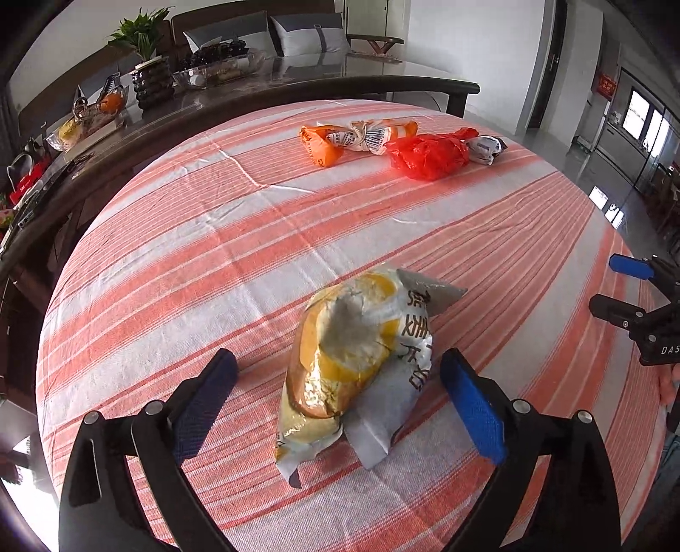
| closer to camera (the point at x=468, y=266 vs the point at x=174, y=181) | The point at x=468, y=266. |
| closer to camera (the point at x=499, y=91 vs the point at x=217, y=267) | The point at x=217, y=267. |
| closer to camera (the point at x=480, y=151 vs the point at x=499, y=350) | The point at x=499, y=350. |
